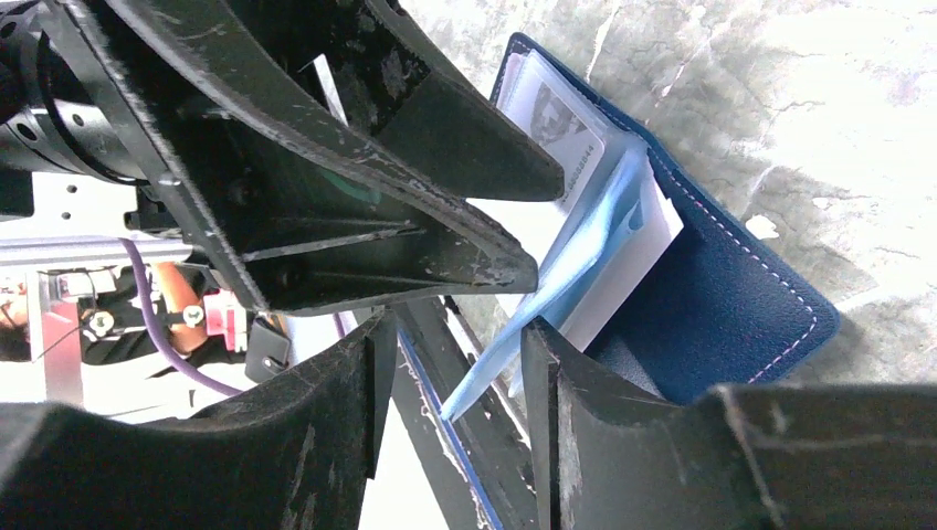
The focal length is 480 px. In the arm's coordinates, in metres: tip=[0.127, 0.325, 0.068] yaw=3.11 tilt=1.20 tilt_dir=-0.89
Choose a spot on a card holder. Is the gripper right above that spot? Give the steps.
Card holder: pixel (724, 319)
Spot straight below the gripper: (574, 308)
Error right in the image ≈ 0.050 m
Error up in the image ≈ 0.004 m
Image right, in the arm's axes = (cos(yaw), sin(yaw)) = (cos(3.11), sin(3.11)) = (-1.000, 0.032)
Image up, in the arm's axes = (-sin(yaw), cos(yaw)) = (-0.032, -1.000)
Move = error right · image right + error up · image up = 0.050 · (-1.000, 0.032) + 0.004 · (-0.032, -1.000) = (-0.050, -0.002) m
Goal = tip + move = (0.127, 0.325) + (-0.050, -0.002) = (0.077, 0.323) m
Length of the move = √((-0.050)² + (-0.002)²) = 0.050 m
Lined up (within 0.02 m)? 0.050 ≥ 0.02, so no
